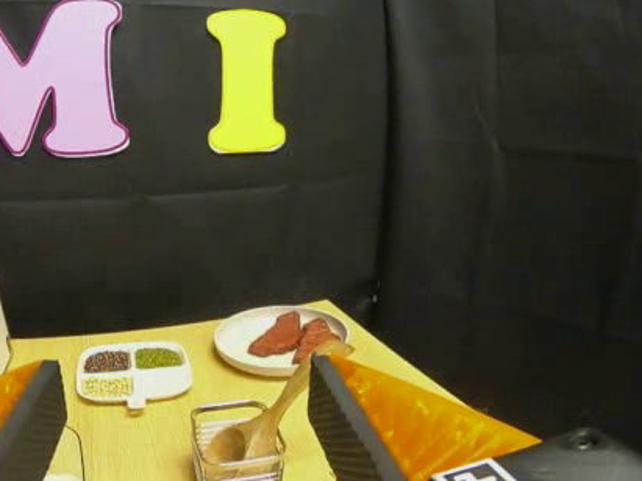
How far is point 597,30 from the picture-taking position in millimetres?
806

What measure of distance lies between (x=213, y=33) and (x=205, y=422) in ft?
2.588

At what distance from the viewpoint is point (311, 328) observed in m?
0.794

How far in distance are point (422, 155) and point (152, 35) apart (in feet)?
2.220

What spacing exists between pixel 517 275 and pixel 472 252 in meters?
0.125

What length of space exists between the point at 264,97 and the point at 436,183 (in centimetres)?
45.3

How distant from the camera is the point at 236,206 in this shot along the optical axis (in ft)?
3.286

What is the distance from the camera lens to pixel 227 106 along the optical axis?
936mm

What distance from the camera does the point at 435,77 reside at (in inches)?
42.95

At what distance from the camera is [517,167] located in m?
0.994

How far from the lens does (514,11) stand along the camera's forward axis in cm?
92.0

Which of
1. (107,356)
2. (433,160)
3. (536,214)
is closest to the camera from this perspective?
(107,356)

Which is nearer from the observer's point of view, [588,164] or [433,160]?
[588,164]

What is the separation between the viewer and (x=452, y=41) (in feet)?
3.404

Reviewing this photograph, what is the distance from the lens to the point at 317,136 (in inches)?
42.34

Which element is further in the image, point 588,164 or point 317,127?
point 317,127

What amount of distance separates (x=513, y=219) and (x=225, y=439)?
79.4cm

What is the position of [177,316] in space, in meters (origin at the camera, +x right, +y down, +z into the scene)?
(-0.283, 0.182, 0.989)

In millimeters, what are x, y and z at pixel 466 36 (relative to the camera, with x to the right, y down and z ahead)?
(353, -488, 1014)

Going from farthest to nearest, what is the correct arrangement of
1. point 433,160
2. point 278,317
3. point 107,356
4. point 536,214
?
point 433,160 → point 536,214 → point 278,317 → point 107,356

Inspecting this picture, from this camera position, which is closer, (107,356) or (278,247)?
(107,356)

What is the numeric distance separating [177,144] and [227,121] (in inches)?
4.60

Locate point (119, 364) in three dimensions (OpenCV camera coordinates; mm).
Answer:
(-282, 220, 684)
